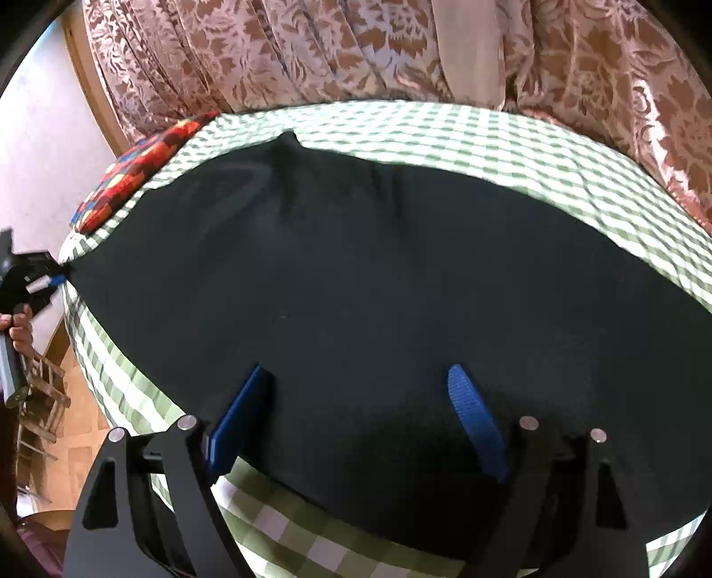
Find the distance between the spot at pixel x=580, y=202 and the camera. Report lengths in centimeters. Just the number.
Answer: 18.3
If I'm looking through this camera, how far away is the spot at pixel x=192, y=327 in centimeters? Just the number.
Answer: 15.3
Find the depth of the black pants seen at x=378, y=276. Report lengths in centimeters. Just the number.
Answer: 13.9
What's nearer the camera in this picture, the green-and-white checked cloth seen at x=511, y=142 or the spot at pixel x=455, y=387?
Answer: spot at pixel x=455, y=387
